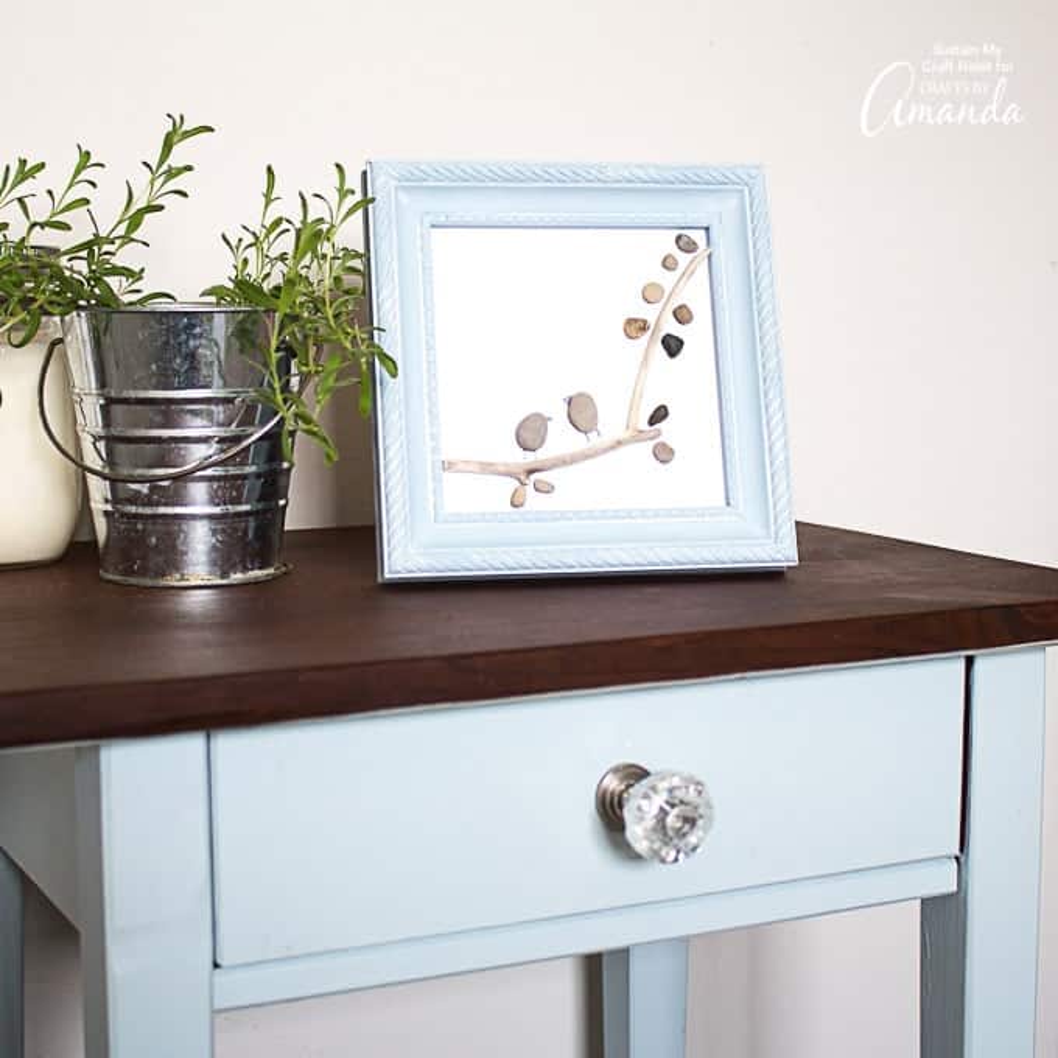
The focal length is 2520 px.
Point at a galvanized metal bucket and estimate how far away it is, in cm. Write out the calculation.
Position in the image: (178, 442)
Edge pixels: (143, 308), (212, 582)
Size in the image = √((212 − 143)² + (582 − 308)²) = 283 px
Actual size ≈ 13.2 cm
Distance from the camera = focal length × actual size ÷ size in the image = 2520 × 13.2 ÷ 283 = 117.5 cm
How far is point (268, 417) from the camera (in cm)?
119.0
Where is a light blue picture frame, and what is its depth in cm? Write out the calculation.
Position in the image: (735, 352)
Edge pixels: (430, 162), (713, 570)
Size in the image = √((713 − 430)² + (570 − 162)²) = 497 px
Actual size ≈ 24.4 cm
Distance from the camera = focal length × actual size ÷ size in the image = 2520 × 24.4 ÷ 497 = 123.7 cm
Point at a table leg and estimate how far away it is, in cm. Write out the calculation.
Position in the image: (993, 875)
Edge pixels: (971, 1055), (1021, 651)
Size in the image = √((1021 − 971)² + (1055 − 651)²) = 407 px
Actual size ≈ 19.1 cm
Distance from the camera = focal length × actual size ÷ size in the image = 2520 × 19.1 ÷ 407 = 118.3 cm
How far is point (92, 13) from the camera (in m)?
1.337
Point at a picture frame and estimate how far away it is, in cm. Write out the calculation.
Position in the image: (576, 371)
Edge pixels: (423, 162), (722, 570)
Size in the image = √((722 − 423)² + (570 − 162)²) = 506 px
Actual size ≈ 25.0 cm
Distance from the camera = focal length × actual size ÷ size in the image = 2520 × 25.0 ÷ 506 = 124.5 cm
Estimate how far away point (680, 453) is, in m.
1.250
